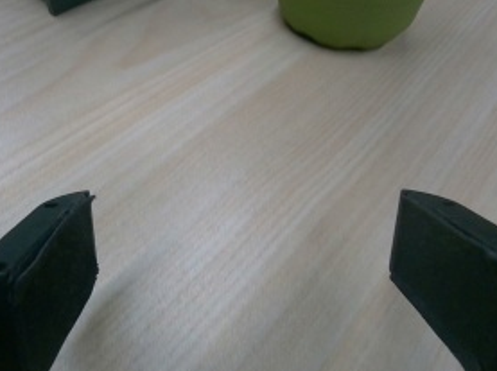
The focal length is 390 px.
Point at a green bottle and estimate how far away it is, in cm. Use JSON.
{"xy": [348, 8], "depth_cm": 17.2}
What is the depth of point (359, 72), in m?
0.184
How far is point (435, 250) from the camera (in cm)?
8.0
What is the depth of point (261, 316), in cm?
11.2
